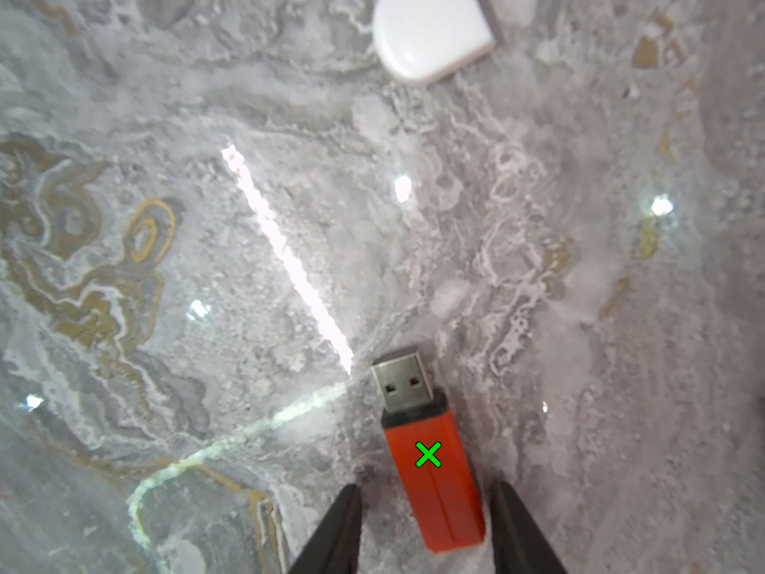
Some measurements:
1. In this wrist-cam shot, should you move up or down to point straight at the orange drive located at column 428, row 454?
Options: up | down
up
